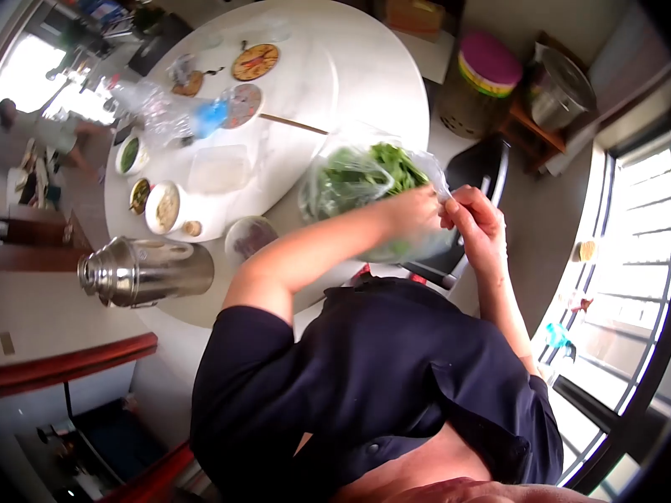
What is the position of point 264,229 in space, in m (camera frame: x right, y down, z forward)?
(-0.163, -0.050, 0.581)

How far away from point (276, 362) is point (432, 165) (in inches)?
10.53

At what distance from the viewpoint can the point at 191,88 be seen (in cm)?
64.9

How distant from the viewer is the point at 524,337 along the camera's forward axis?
0.307 meters

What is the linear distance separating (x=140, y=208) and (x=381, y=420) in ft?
2.692

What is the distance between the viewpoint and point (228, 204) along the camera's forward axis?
0.628 metres

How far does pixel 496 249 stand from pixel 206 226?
66.5 cm

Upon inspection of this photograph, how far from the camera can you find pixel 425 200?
0.392 m

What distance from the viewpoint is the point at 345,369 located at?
0.207 metres

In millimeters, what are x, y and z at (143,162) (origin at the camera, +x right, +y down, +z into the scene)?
(-648, -296, 655)

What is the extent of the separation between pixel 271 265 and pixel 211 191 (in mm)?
417

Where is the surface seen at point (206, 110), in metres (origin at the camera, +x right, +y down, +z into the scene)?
(-0.341, -0.376, 0.550)

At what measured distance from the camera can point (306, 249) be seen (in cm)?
36.2

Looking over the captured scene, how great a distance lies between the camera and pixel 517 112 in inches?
33.27

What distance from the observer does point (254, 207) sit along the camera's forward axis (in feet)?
2.034

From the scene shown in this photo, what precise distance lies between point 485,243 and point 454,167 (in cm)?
54.4

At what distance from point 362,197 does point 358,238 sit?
87 mm

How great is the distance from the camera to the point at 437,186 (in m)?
0.273
